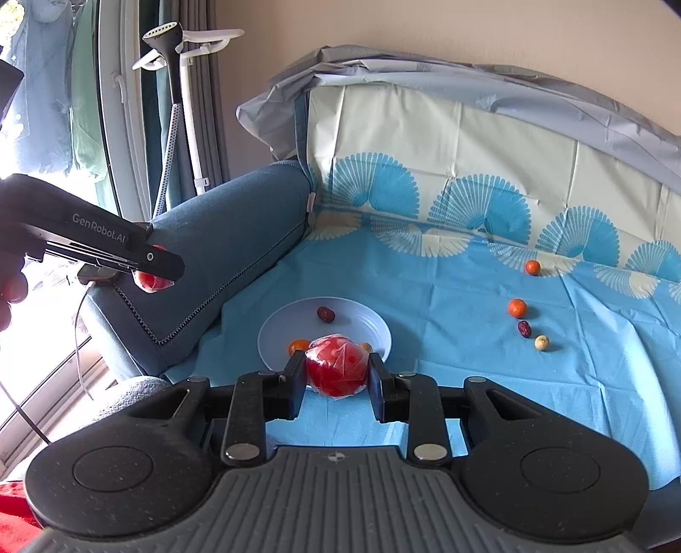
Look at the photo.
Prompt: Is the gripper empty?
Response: No, it is holding a round red object.

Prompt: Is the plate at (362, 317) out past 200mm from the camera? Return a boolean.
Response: true

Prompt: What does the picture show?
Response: A black robot gripper holds a shiny red, plastic-wrapped round object in front of a sofa covered with a blue and cream sheet, where a plate and several small fruit-like items lie.

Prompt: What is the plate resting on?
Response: The blue cover on the sofa.

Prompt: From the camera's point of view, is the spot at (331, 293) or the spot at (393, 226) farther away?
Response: the spot at (393, 226)

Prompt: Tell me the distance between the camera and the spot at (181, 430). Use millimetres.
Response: ~61mm

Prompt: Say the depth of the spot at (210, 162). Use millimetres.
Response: ~1048mm

